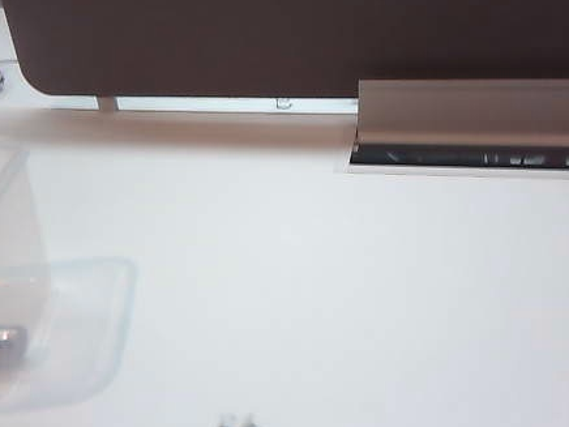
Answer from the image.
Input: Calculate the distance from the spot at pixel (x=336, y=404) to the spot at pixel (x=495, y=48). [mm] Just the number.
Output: 431
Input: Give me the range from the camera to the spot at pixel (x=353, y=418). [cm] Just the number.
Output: 30.0
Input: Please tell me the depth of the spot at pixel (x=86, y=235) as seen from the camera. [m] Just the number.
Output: 0.478
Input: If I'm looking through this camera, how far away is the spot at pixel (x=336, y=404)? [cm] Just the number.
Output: 30.9
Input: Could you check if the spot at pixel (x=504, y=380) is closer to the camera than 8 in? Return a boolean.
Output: False
